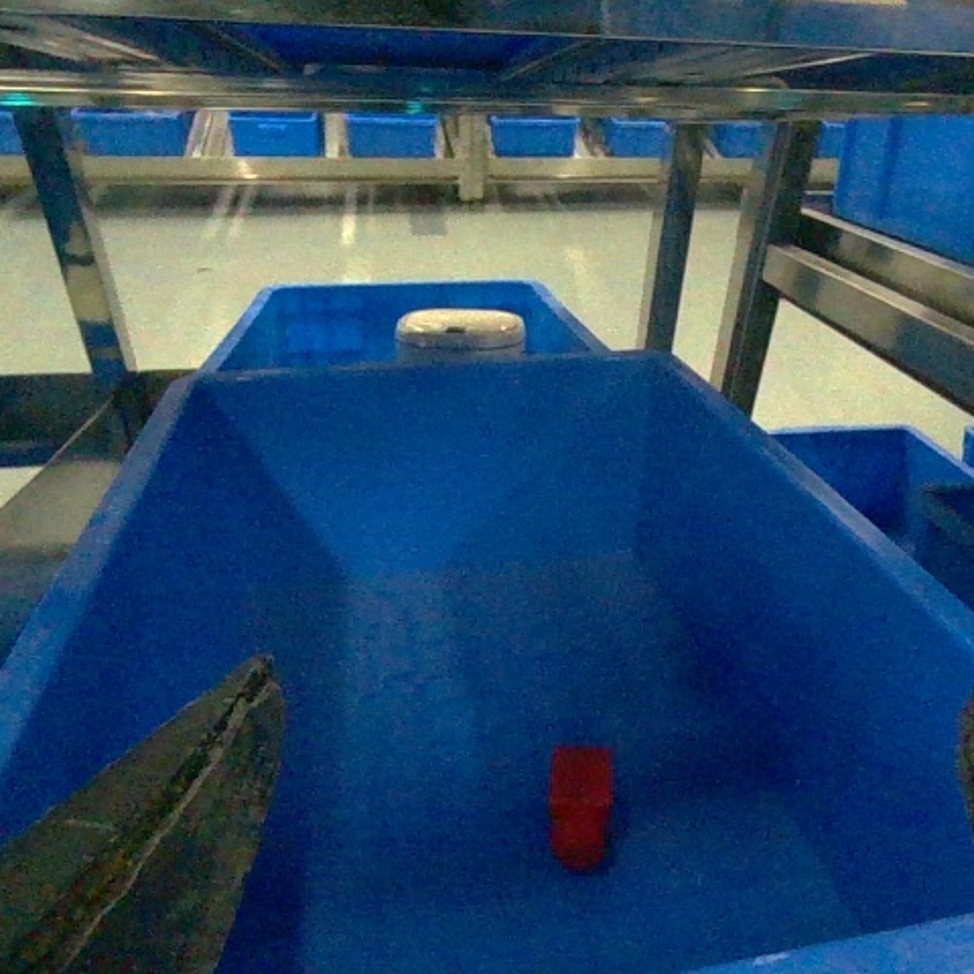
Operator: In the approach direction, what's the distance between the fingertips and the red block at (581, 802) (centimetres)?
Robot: Approximately 19.2 centimetres.
